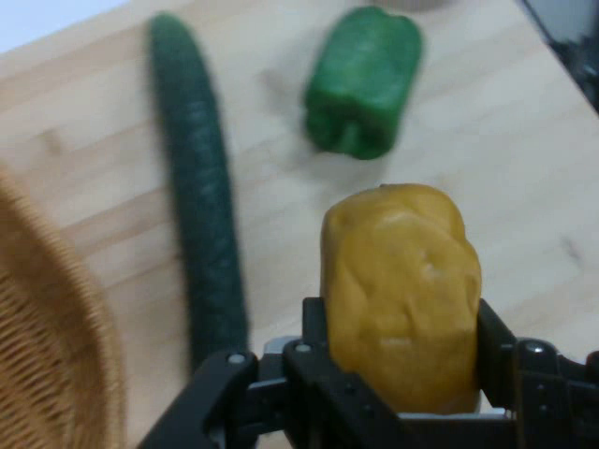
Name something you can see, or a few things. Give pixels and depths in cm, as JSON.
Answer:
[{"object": "green pepper", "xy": [363, 79], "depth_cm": 33.5}, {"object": "cucumber", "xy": [198, 214], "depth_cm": 34.1}, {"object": "basket", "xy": [41, 355], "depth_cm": 33.4}, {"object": "potato", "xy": [401, 293], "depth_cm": 15.0}]

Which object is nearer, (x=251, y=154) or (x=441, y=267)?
(x=441, y=267)

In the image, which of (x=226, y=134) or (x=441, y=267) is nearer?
(x=441, y=267)

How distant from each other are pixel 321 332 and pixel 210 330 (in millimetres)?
191

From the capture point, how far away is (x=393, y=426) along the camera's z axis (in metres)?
0.097

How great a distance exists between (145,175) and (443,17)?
0.239 metres

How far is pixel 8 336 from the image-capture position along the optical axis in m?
0.337

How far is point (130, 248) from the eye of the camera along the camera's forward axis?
363 mm

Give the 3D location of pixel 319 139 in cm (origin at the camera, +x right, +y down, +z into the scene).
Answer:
(1.3, -5.7, 38.0)

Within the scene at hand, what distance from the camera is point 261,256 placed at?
1.190 feet

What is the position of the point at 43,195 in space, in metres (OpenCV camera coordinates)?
(-0.166, -0.018, 0.370)

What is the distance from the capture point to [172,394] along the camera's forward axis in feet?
1.116

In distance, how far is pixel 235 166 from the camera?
1.242 feet

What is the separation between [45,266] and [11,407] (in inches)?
3.45

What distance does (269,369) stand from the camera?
138mm

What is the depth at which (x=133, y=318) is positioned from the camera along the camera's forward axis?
1.152ft

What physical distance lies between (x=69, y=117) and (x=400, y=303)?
31.1 cm

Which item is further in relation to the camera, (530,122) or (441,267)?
(530,122)
